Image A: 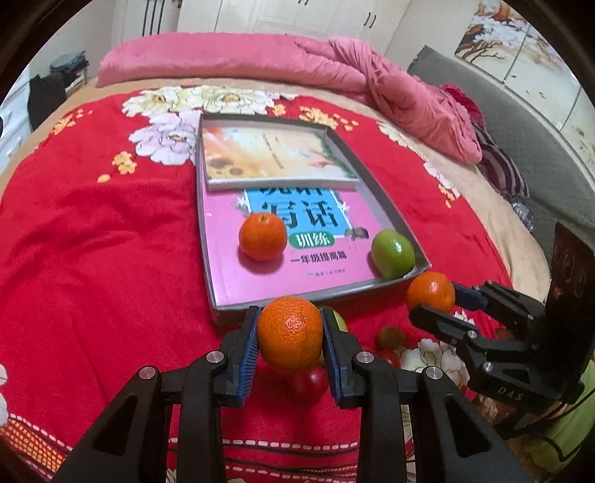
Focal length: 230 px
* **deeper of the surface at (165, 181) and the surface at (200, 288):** surface at (165, 181)
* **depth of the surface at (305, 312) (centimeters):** 10.0
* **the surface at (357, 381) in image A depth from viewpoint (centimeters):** 6.8
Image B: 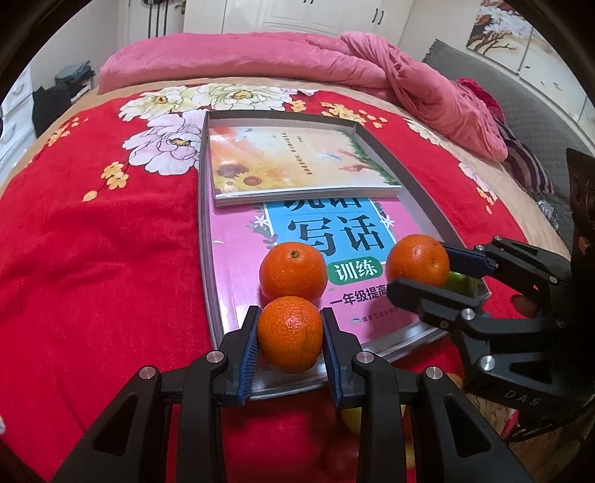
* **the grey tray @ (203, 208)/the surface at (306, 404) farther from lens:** grey tray @ (203, 208)
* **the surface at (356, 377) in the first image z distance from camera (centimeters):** 7.0
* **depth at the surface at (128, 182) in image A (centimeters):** 19.4
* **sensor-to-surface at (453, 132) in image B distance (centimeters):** 51.3
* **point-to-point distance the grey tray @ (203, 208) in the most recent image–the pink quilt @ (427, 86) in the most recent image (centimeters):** 67.5
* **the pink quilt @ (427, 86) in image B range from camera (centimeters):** 42.2
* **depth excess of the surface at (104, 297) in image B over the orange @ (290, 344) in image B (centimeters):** 3.2
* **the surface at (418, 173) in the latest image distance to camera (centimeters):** 29.1
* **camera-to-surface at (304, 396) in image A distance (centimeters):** 14.1
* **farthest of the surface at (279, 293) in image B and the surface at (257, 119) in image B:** surface at (257, 119) in image B
